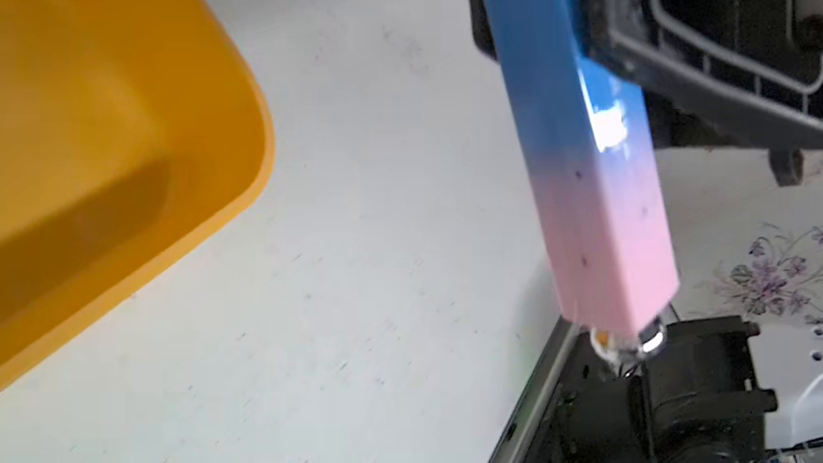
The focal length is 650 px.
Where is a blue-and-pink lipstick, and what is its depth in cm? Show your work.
Pixel: (588, 161)
Opposite edges: (526, 167), (650, 136)
Span in the image = √((650 − 526)² + (167 − 136)²) = 128 px
Actual span ≈ 2.5 cm
Depth = focal length × actual span / span in the image = 650 × 2.5 / 128 = 12.7 cm
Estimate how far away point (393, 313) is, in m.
0.410
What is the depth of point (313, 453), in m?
0.324
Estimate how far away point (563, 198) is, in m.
0.127
